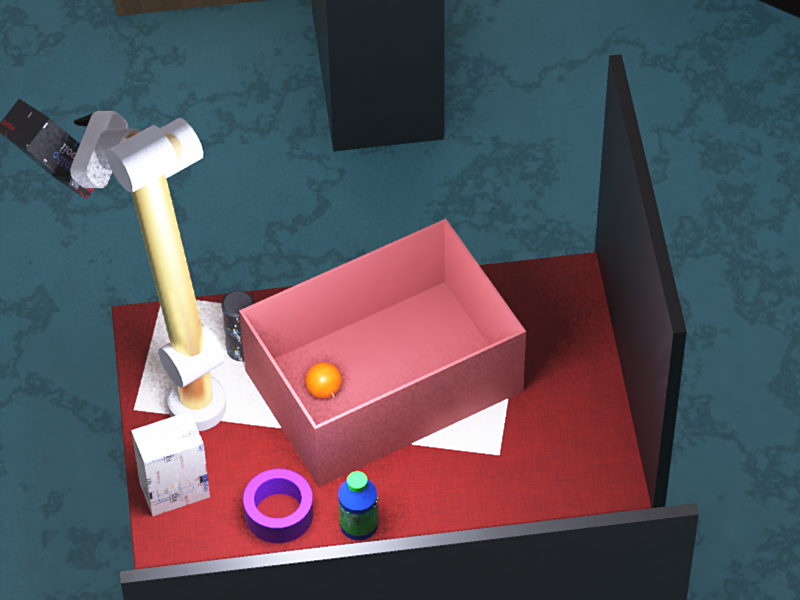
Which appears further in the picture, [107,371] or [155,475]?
[107,371]

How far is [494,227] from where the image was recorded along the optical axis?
19.168 ft

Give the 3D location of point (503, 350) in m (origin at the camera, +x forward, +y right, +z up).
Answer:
(4.509, 0.165, -0.081)

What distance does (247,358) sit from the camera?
4.616 m

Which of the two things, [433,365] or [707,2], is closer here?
[433,365]

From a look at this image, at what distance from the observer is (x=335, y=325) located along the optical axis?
4.696 m

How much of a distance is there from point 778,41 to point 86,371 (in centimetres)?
168.2

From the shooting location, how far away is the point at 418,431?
4.562 m

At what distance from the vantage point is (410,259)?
4663 millimetres

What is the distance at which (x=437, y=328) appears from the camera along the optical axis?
185.46 inches

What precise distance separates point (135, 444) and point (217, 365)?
0.634 ft

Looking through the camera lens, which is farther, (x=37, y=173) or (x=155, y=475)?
(x=37, y=173)

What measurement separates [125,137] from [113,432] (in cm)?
126.3

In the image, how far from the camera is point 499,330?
4.605m

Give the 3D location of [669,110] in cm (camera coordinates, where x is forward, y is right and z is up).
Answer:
(602.2, 57.4, 40.4)

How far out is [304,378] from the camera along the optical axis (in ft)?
15.270

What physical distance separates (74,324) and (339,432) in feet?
4.583
